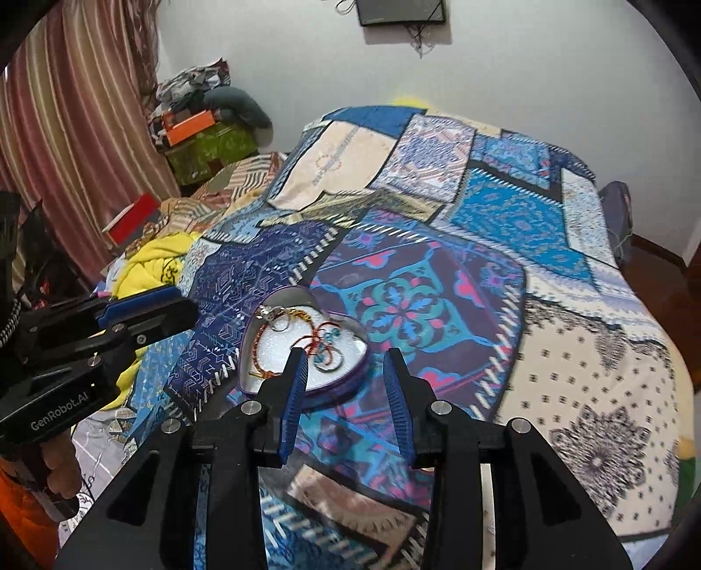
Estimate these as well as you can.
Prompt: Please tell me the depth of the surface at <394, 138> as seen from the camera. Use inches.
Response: 22.0 inches

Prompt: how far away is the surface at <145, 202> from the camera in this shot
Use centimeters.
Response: 94.2 centimeters

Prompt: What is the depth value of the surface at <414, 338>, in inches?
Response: 8.2 inches

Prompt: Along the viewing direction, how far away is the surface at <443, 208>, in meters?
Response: 0.373 meters

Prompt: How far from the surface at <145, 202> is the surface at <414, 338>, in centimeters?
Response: 127.6 centimeters

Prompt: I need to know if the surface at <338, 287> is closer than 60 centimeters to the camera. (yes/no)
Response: yes

